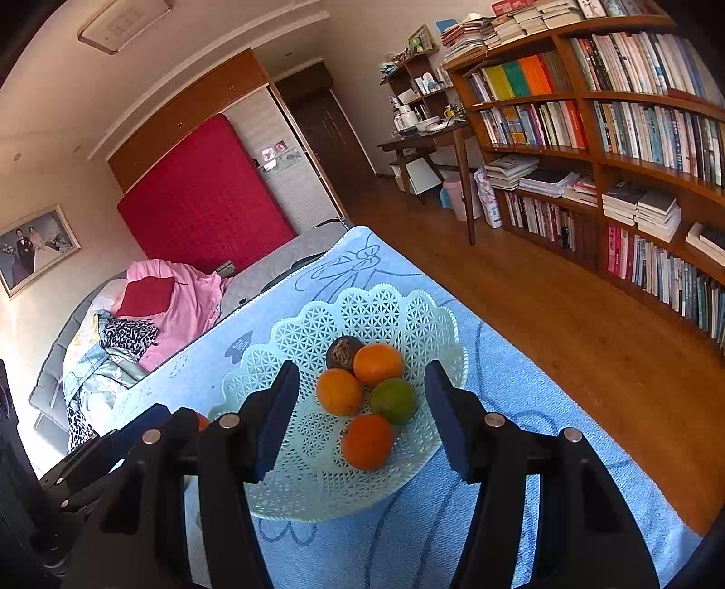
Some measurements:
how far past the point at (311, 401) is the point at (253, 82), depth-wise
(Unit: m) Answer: 2.12 m
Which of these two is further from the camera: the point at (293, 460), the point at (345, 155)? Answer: the point at (345, 155)
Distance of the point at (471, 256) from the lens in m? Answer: 1.60 m
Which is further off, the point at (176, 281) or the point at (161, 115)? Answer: the point at (161, 115)
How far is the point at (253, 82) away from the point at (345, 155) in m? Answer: 2.69 m
